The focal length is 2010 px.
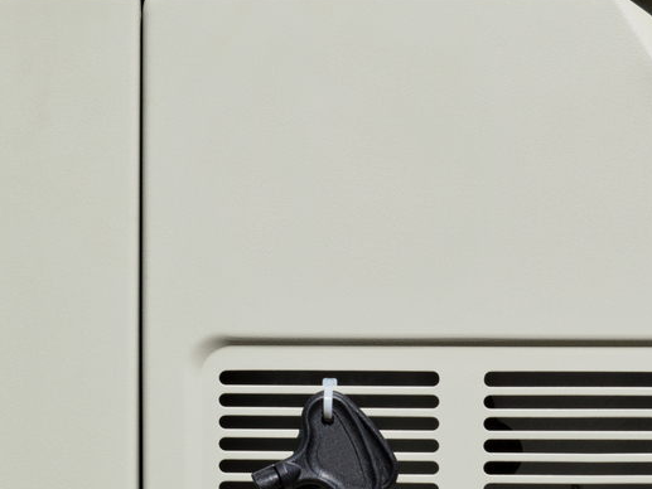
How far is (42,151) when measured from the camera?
1.48 m

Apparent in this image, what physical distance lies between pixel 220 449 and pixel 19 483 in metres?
0.15

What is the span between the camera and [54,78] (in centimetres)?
149

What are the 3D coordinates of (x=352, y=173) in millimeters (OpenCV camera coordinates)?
(19, -51, 1442)

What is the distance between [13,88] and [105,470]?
0.29 m

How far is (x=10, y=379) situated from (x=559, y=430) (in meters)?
0.41

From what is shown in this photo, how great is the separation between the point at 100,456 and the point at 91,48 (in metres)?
0.30

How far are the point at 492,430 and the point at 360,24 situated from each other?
0.32 meters

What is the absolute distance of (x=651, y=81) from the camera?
1.44 m

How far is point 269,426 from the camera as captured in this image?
152 cm

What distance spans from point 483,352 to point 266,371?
0.16 metres

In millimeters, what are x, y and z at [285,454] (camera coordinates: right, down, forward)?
(-30, 156, 1503)

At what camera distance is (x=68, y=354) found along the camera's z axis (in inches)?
58.8

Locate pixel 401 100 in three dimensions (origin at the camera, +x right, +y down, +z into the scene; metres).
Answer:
(0.05, -0.10, 1.44)

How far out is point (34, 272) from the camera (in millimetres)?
1488

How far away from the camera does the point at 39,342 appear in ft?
4.91

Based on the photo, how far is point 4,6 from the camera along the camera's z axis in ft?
4.90

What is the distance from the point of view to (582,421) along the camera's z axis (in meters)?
1.51
